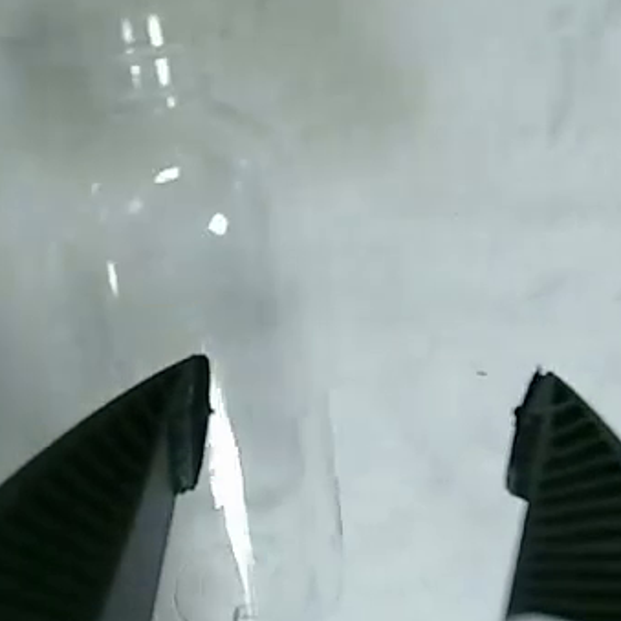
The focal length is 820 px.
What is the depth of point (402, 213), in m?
0.17
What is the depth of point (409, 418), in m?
0.18
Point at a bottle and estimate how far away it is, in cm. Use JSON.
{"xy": [182, 273], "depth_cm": 17.0}
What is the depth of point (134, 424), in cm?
11.8
